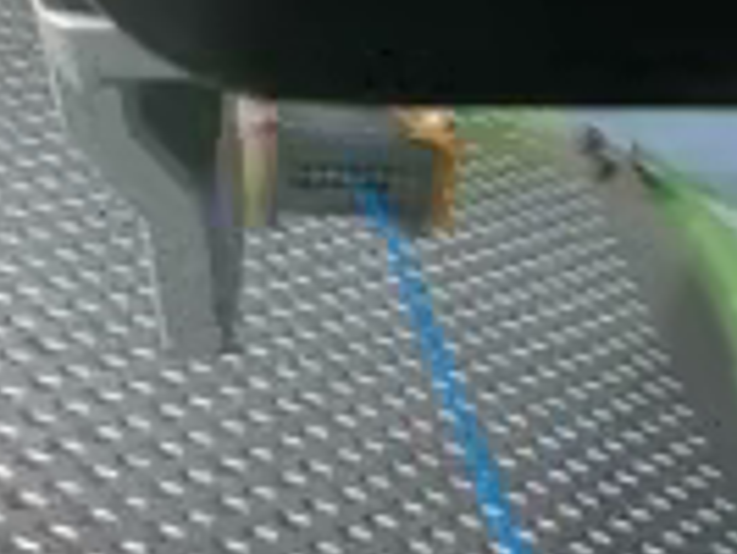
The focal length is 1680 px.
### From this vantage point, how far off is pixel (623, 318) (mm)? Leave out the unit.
720

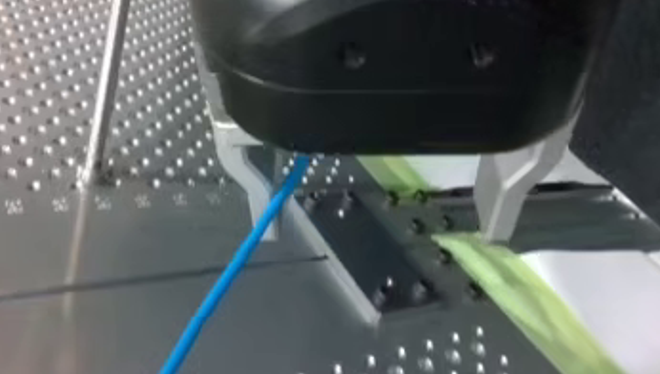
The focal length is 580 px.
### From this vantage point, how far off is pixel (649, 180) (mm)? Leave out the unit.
594

